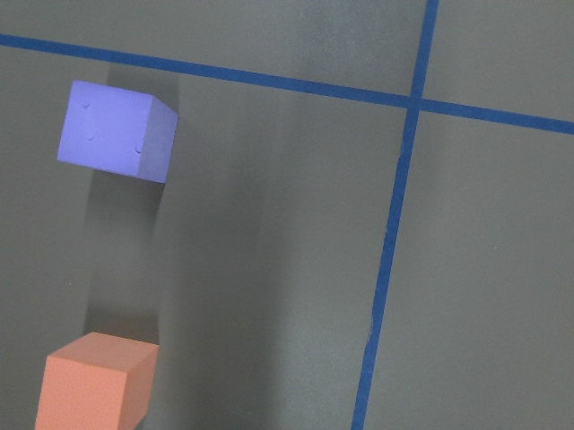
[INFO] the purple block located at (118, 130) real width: 8.1 centimeters.
